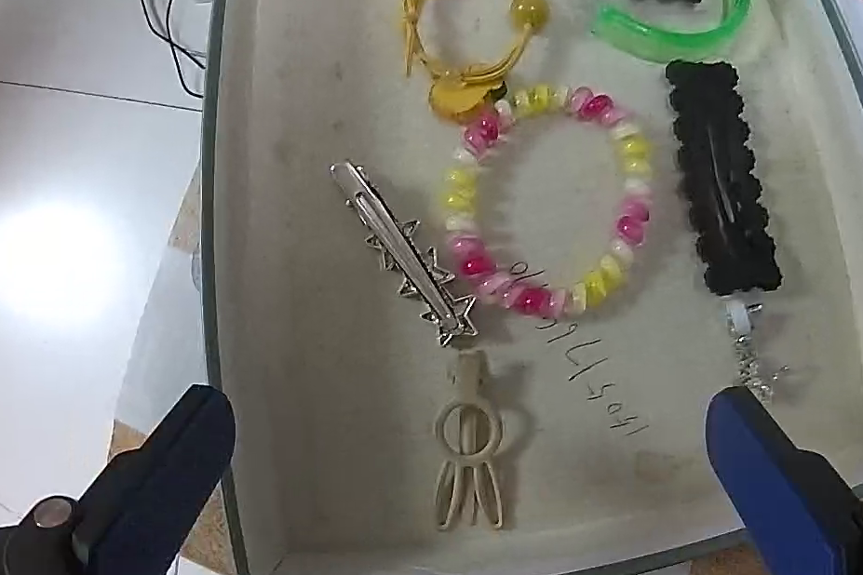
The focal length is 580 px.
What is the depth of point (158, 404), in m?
0.166
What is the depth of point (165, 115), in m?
0.811
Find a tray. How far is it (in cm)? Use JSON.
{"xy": [332, 372], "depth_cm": 16.5}
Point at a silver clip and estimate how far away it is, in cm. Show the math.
Location: (420, 272)
Opposite edges: (337, 163), (467, 336)
Apparent span = sqrt((467 - 337)^2 + (336 - 163)^2) = 216 px
True span ≈ 6.5 cm
Distance from the camera = focal length * true span / apparent span = 580 * 6.5 / 216 = 17.5 cm
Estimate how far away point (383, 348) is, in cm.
16.7
